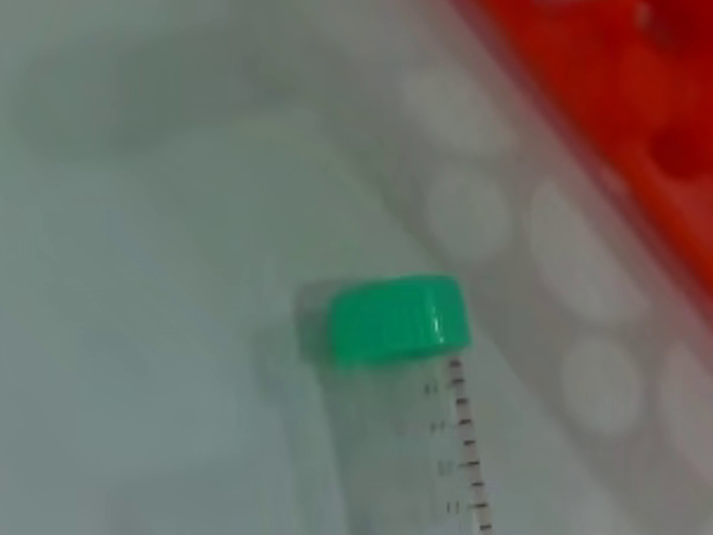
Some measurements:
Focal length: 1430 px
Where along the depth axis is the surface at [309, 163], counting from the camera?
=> approximately 23.2 centimeters
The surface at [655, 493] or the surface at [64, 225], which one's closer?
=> the surface at [64, 225]
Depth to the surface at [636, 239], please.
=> approximately 25.7 centimeters
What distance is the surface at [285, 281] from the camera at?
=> approximately 22.5 centimeters
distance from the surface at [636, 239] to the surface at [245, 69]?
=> approximately 7.6 centimeters
